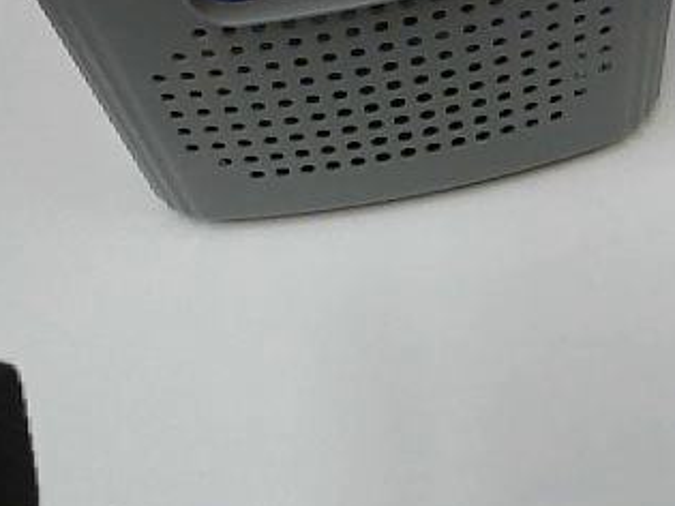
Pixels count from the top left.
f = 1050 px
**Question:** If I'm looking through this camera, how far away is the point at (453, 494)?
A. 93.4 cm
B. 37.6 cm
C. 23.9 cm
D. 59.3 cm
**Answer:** B. 37.6 cm

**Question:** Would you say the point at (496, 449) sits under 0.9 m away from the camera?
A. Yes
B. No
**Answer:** A. Yes

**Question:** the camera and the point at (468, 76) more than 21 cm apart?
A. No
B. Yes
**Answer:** B. Yes

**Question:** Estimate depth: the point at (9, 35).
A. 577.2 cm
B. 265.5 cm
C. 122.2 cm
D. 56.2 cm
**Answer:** D. 56.2 cm

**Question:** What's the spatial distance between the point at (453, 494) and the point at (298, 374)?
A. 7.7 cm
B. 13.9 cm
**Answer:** A. 7.7 cm

